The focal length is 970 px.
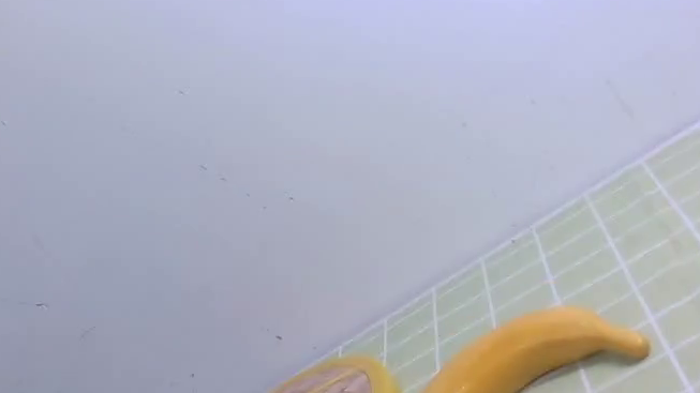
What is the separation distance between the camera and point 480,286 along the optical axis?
0.711 metres

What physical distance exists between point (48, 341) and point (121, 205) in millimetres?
142

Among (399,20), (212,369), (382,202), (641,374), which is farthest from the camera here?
(212,369)

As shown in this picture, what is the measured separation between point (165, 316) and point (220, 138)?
161 mm

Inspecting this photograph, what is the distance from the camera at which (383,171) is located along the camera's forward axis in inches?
28.73

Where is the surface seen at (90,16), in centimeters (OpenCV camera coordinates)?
(-18.2, -12.6, 68.6)

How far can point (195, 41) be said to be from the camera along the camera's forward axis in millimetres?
693

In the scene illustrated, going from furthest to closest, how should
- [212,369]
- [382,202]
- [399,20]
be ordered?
1. [212,369]
2. [382,202]
3. [399,20]

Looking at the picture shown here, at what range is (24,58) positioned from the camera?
0.698m

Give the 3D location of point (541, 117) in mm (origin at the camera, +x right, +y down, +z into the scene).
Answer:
(138, -57, 712)

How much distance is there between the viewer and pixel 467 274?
2.456 feet

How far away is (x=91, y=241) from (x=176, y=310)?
0.087 m

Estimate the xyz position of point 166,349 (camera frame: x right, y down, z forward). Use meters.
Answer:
(-0.151, 0.127, 0.790)

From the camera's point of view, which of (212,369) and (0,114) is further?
(212,369)

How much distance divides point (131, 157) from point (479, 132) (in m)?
0.259

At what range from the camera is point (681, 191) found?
0.638m

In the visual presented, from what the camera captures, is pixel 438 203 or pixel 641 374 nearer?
pixel 641 374

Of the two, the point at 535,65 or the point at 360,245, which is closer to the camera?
the point at 535,65

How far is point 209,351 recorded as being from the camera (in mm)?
791

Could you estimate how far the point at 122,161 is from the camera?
72.8cm

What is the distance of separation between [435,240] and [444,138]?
8.2 centimetres

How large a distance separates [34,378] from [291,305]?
0.754ft

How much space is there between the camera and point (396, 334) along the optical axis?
737 millimetres
